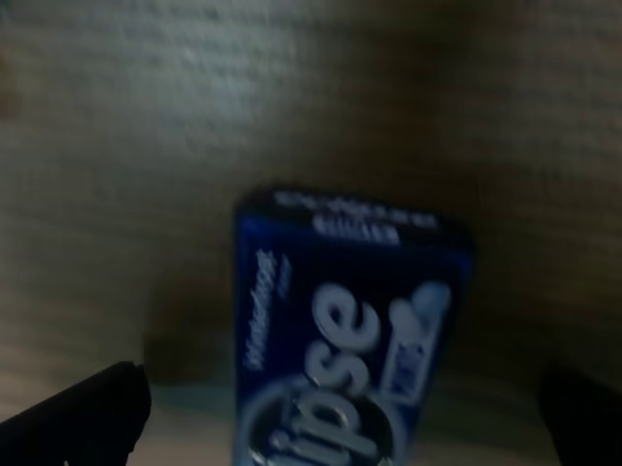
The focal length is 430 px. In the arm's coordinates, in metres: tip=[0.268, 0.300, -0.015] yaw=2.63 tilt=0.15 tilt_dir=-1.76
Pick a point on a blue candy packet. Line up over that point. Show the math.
Blue candy packet: pixel (351, 342)
Where the gripper would land: (350, 367)
Gap right in the picture ~ 0.001 m
Gap up in the picture ~ 0.022 m
Picture right, in the arm's axes = (cos(yaw), sin(yaw)) = (cos(2.63), sin(2.63)) = (-0.872, 0.490)
Picture up, in the arm's axes = (-sin(yaw), cos(yaw)) = (-0.490, -0.872)
Move = gap right * picture right + gap up * picture up = 0.001 * (-0.872, 0.490) + 0.022 * (-0.490, -0.872) = (-0.012, -0.019) m
Target = tip + move = (0.268, 0.300) + (-0.012, -0.019) = (0.256, 0.281) m
Length of the move = sqrt((-0.012)**2 + (-0.019)**2) = 0.022 m
Already lined up (within 0.02 m)? 0.022 >= 0.02, so no
